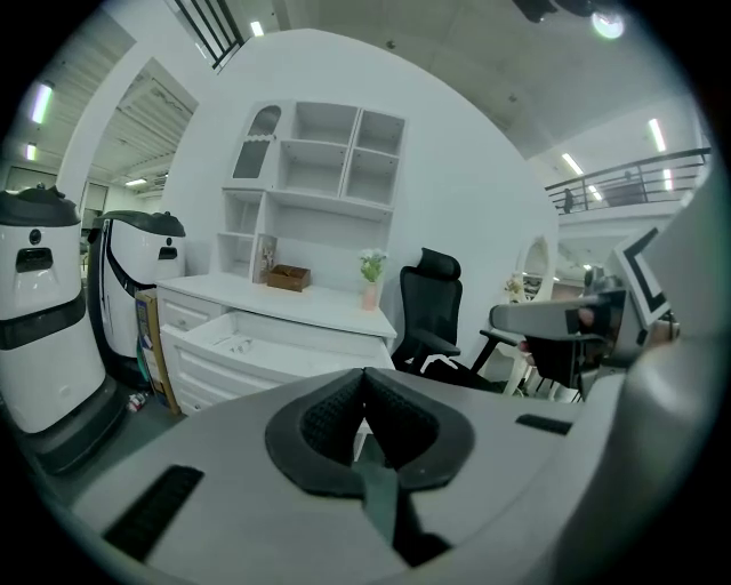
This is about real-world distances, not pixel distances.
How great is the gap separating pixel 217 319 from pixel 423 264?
1024 millimetres

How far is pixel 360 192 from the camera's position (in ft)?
3.401

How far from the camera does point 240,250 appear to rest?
3.344 feet

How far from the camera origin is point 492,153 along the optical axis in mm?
1071

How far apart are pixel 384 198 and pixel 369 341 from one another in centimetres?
91.8

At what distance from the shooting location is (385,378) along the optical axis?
0.297ft

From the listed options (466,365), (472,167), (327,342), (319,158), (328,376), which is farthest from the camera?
(466,365)

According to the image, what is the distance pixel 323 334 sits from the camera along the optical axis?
58.0 centimetres

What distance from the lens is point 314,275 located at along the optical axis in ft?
3.589

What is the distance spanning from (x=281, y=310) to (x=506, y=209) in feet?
5.876

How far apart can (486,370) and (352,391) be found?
1767 millimetres

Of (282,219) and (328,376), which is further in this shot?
(282,219)

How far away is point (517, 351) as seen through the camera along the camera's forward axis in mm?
943

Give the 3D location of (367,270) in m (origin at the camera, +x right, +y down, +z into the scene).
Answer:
(0.019, -0.081, 0.774)

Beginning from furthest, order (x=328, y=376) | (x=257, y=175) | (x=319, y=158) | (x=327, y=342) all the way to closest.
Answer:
(x=319, y=158) → (x=257, y=175) → (x=327, y=342) → (x=328, y=376)

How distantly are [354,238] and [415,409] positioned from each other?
109.4 centimetres

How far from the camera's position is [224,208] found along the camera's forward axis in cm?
78.8

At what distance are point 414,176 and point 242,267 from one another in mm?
1334

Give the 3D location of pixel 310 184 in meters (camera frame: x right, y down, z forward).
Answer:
(-0.347, -0.682, 1.008)

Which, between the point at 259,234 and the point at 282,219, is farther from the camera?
the point at 282,219

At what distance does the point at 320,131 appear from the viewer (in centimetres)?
94.0

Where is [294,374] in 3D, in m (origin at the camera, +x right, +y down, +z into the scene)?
(-0.131, 0.164, 0.295)
